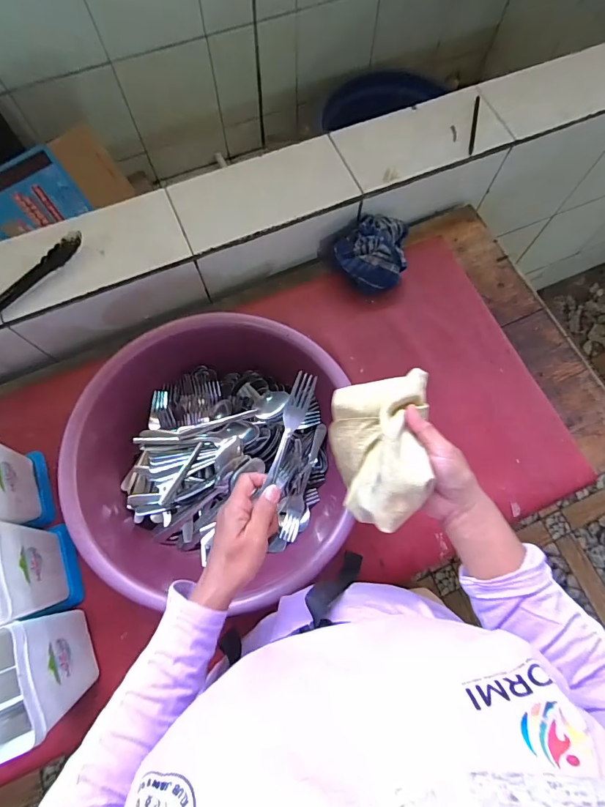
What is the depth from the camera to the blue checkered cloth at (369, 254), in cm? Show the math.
Edges: (369, 214), (369, 293)
Actual span parallel to the image plane: about 14.0 cm
Span in pixels = 293 - 214 = 79 px
Focal length: about 410 px
Distance = focal length * actual span / span in pixels = 410 * 14.0 / 79 = 72.7 cm
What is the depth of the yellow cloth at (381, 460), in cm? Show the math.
Edges: (376, 380), (387, 533)
Actual span parallel to the image plane: about 15.6 cm
Span in pixels = sqrt((387 - 376)^2 + (533 - 380)^2) = 153 px
Distance = focal length * actual span / span in pixels = 410 * 15.6 / 153 = 41.8 cm
